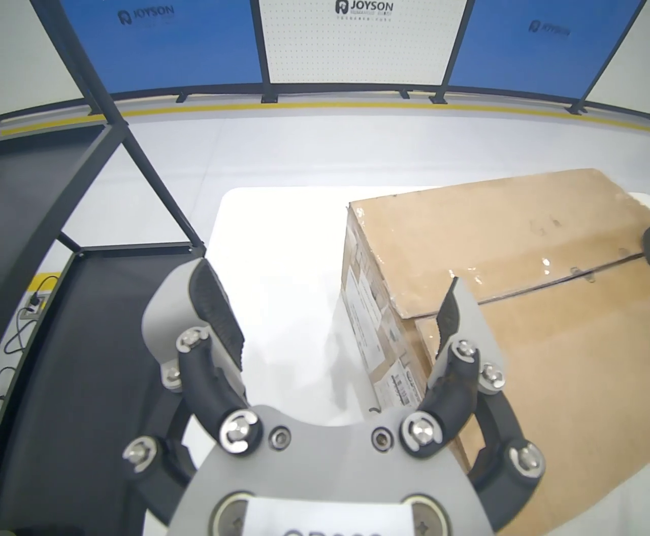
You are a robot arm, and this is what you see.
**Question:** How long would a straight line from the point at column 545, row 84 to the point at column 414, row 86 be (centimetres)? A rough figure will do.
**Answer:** 122 cm

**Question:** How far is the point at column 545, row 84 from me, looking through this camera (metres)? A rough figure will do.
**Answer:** 1.96 m

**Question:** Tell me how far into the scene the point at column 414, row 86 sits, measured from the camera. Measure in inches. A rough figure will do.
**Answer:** 79 in

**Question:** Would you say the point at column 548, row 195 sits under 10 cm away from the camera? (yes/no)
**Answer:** no

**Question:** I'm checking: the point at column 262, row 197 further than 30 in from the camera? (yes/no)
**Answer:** no

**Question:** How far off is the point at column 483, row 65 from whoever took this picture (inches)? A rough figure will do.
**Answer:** 73 in

